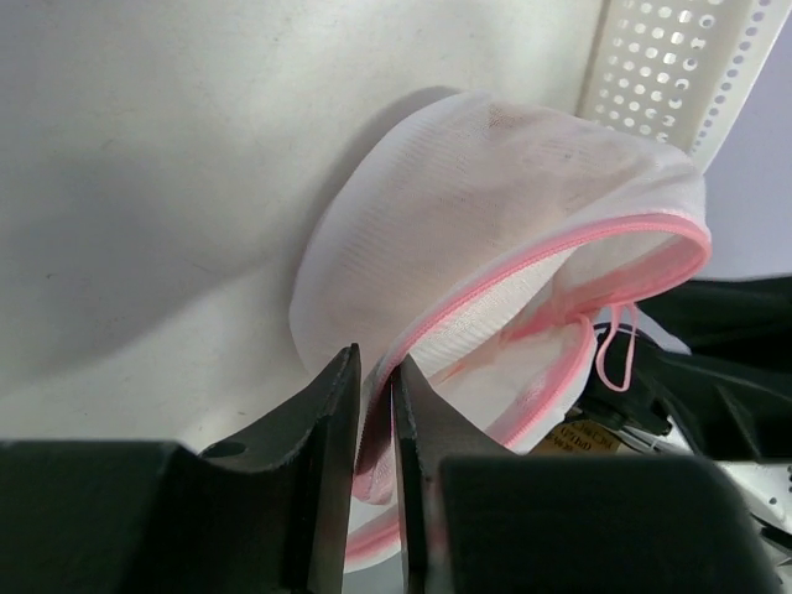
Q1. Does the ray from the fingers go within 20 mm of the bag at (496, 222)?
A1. No

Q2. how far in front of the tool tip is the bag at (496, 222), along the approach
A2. Something like 46 mm.

